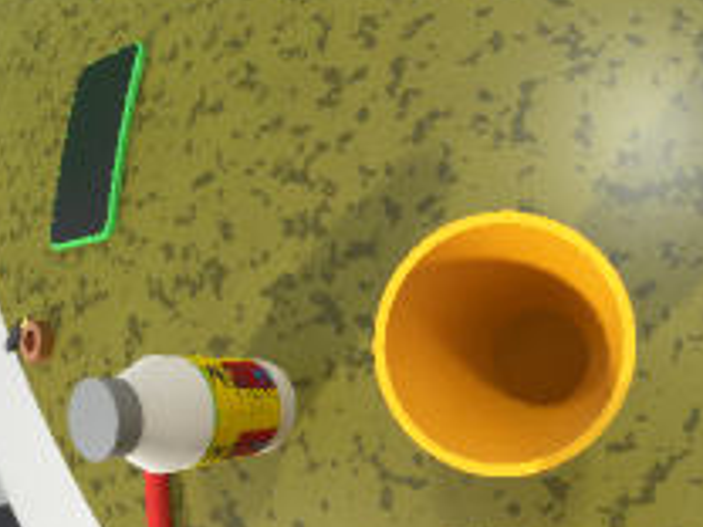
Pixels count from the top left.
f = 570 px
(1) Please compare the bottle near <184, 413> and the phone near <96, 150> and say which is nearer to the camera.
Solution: the bottle
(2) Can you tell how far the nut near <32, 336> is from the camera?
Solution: 14.9 inches
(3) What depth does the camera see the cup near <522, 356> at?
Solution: 9.4 inches
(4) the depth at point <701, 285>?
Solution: 8.4 inches
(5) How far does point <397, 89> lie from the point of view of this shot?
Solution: 11.6 inches
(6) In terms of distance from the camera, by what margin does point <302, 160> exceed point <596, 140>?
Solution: 2.5 inches
